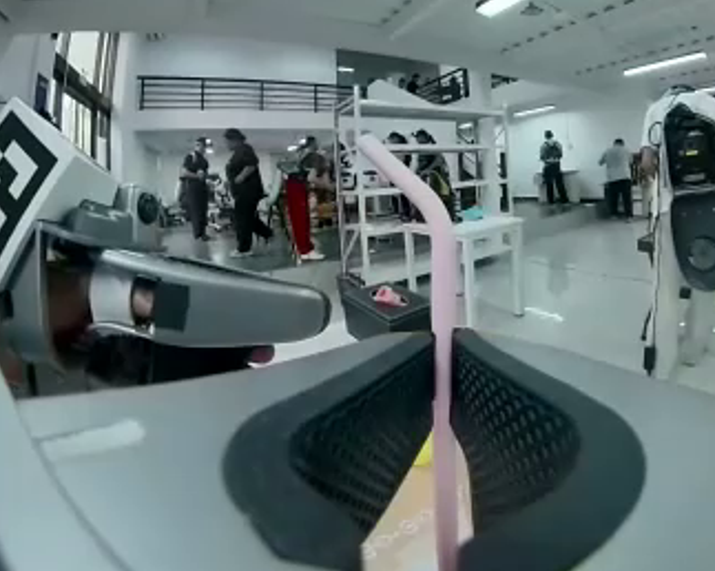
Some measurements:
Let me know the depth of the surface at (479, 3). Use meters. Use a full sentence. The range from the camera to the surface at (479, 3) is 1.97 m.
Where along the depth axis is the surface at (488, 319), counting from the camera, in meters? Use a full sentence. The camera is separated from the surface at (488, 319) by 2.50 m.
How far from the camera would you say the surface at (625, 257) is, in meters? Use a full sentence. The surface at (625, 257) appears at a camera distance of 3.00 m.
Give me the direct distance from the surface at (665, 144) to the surface at (640, 3). Use meters. Use a full sentence. From the surface at (665, 144) to the surface at (640, 3) it is 2.79 m.
i need the depth for the surface at (605, 65)
Use meters. Use a full sentence. The camera depth at the surface at (605, 65) is 3.44 m.
Which is the closer of the two, the surface at (665, 144) or the surface at (700, 348)? Use a full sentence. Comparing the surface at (665, 144) and the surface at (700, 348), the smaller distance from the camera belongs to the surface at (665, 144).
If I'm looking through this camera, how far away is the surface at (640, 3), in meters? Use a full sentence. The z-distance from the camera to the surface at (640, 3) is 1.77 m.
